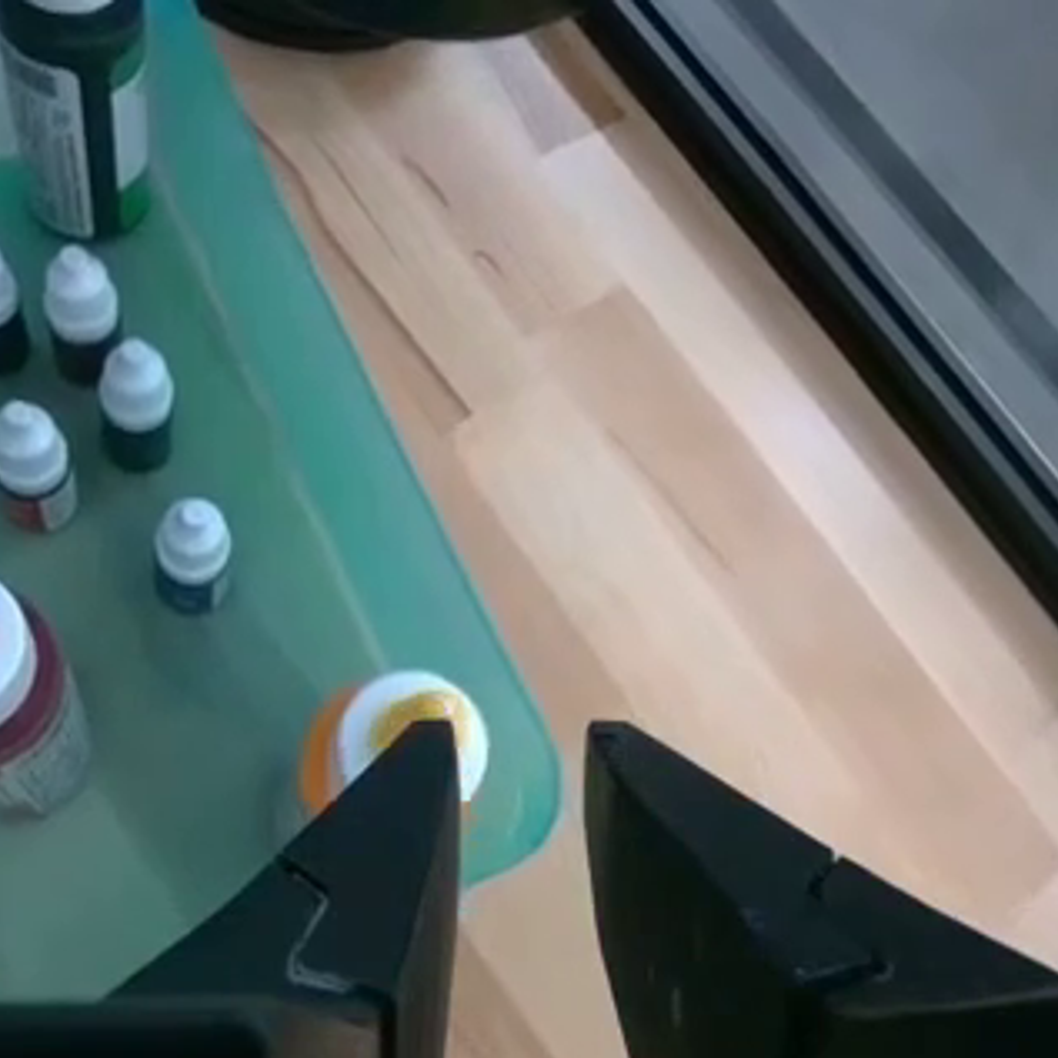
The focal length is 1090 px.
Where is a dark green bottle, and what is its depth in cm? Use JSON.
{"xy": [85, 51], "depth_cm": 24.9}
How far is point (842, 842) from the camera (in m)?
0.31
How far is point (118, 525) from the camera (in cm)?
29.0
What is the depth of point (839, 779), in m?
0.31
